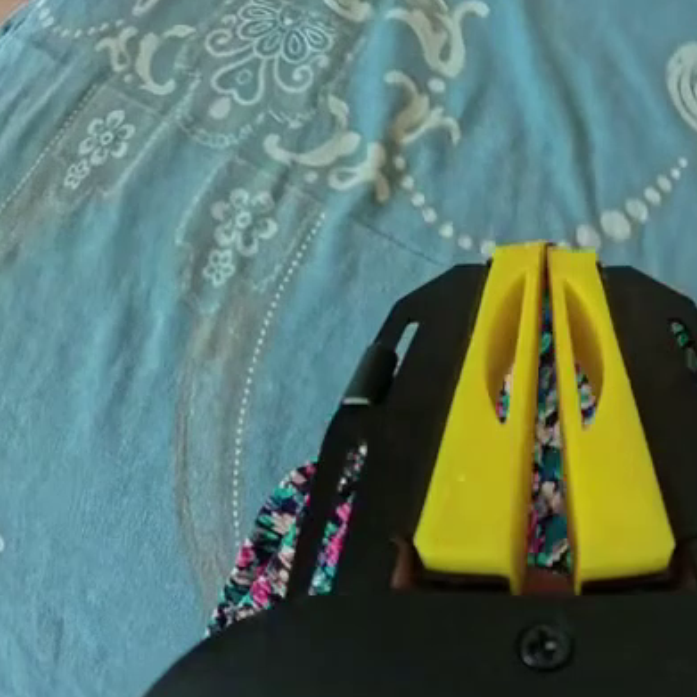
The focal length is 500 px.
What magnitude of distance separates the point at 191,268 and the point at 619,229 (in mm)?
284

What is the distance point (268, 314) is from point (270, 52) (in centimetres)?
19.7

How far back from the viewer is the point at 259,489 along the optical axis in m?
0.29

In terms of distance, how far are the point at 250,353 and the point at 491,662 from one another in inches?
10.54

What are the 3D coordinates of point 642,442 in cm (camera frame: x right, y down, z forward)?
(4.4, 1.6, 6.8)

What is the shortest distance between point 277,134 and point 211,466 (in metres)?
0.21

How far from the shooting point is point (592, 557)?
0.06 metres

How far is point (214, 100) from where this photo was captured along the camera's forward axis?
1.112ft

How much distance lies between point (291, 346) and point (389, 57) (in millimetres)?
216

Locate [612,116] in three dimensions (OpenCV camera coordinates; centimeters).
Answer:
(18.9, -17.4, 31.1)

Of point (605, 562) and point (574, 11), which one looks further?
point (574, 11)

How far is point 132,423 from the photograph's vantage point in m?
0.31

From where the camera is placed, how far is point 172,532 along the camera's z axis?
293 mm

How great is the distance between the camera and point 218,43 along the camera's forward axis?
348 millimetres

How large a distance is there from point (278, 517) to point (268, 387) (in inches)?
2.91

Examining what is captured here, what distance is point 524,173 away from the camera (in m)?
0.31

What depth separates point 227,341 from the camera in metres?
0.31

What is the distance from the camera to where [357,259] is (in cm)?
31.0

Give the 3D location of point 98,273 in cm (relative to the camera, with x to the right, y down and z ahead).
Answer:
(-16.8, -4.2, 32.5)

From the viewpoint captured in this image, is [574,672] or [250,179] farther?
[250,179]
